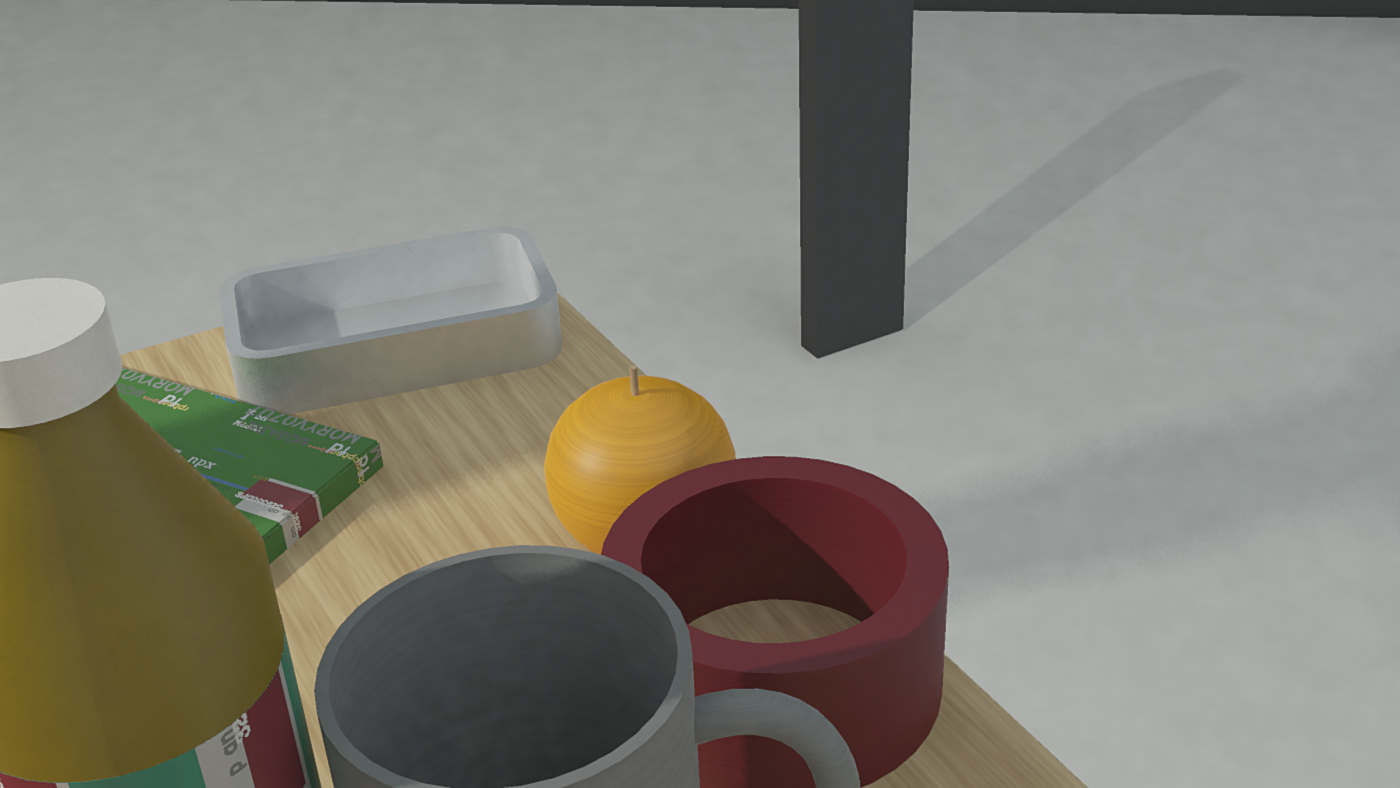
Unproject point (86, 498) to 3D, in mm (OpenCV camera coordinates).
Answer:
(-108, 18, 282)

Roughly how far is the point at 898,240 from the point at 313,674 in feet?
5.677

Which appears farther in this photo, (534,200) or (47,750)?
(534,200)

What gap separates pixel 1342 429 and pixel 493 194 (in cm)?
138.7

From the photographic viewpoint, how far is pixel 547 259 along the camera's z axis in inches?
97.07

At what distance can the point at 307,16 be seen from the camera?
3488 mm

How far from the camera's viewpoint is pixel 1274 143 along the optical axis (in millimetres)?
2722

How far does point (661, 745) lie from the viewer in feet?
1.065

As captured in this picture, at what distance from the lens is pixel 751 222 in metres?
2.546

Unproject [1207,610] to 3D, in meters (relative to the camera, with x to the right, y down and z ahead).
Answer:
(0.544, 0.232, 1.712)

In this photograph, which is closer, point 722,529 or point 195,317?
point 722,529

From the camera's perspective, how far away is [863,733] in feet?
1.422

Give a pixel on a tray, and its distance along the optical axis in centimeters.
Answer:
[387, 302], 68.7 centimeters

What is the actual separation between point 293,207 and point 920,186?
1.042 metres

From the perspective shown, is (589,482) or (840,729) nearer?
(840,729)

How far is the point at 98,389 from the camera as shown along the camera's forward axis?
0.279 metres

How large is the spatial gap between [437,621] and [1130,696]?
135.0 cm

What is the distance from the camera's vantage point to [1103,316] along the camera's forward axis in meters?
2.250
